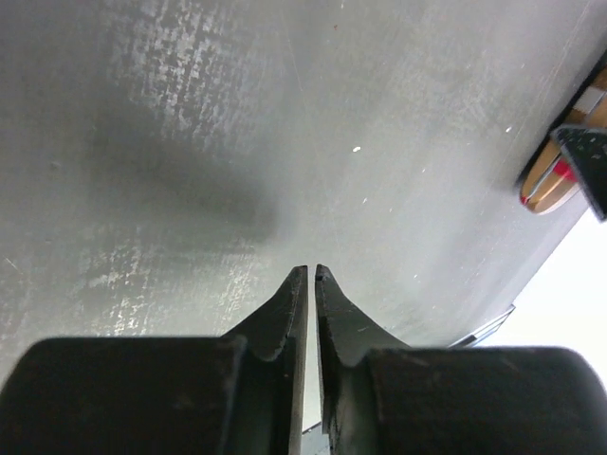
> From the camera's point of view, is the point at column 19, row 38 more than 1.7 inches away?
Yes.
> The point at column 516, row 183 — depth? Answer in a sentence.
By my estimate, the point at column 516, row 183 is 12.6 inches from the camera.
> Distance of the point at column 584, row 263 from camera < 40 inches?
Yes.
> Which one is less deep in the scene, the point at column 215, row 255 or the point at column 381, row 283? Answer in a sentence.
Measured from the camera, the closer of the point at column 215, row 255 and the point at column 381, row 283 is the point at column 215, row 255.
